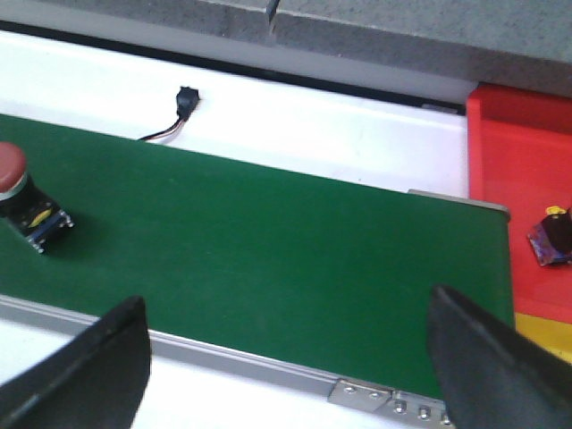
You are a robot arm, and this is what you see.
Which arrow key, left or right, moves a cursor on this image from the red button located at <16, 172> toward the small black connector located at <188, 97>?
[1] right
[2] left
1
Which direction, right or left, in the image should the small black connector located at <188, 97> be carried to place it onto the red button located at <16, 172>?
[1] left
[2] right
1
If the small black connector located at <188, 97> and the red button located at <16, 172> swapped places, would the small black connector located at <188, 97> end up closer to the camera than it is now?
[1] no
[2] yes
2
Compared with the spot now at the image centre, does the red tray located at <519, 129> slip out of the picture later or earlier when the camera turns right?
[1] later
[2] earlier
1
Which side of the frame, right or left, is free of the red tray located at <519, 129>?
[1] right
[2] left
2
